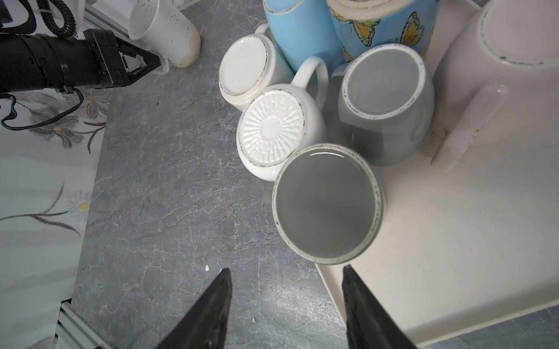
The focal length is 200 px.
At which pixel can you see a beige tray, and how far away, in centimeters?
[453,241], 18.3 centimeters

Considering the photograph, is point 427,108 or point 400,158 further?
point 400,158

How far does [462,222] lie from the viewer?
182mm

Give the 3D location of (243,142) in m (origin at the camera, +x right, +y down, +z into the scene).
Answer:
(-0.041, -0.026, 0.203)

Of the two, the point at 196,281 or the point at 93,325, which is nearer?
the point at 196,281

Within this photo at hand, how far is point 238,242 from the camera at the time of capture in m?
0.299

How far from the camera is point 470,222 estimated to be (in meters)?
0.179

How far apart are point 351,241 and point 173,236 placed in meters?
0.363

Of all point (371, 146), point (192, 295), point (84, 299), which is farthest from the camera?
point (84, 299)

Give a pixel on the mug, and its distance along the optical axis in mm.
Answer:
(163,33), 340 mm

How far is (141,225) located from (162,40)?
346 mm

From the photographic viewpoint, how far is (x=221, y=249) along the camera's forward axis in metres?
0.312

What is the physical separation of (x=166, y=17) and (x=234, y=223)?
34.4 cm

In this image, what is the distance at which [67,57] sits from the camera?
244 millimetres

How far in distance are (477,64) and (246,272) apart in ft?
1.017

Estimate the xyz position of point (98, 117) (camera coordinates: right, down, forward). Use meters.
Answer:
(-0.535, -0.140, 0.566)

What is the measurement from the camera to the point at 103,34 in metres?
0.262

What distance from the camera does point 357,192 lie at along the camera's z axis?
12.3cm

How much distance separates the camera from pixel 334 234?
0.126 m
